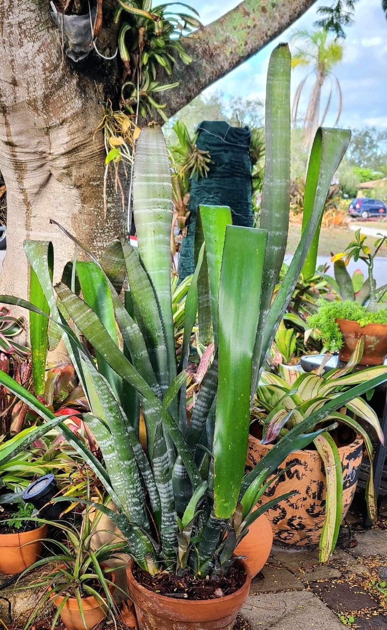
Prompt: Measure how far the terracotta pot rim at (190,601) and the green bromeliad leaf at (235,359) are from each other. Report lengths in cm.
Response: Roughly 53 cm.

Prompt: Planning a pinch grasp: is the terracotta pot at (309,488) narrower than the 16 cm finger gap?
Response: no

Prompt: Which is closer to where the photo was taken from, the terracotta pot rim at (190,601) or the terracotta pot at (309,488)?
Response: Closer: the terracotta pot rim

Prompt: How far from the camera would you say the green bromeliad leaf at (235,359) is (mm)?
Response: Close to 1231 mm.

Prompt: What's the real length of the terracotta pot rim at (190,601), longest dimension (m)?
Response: About 0.25 m, I think.

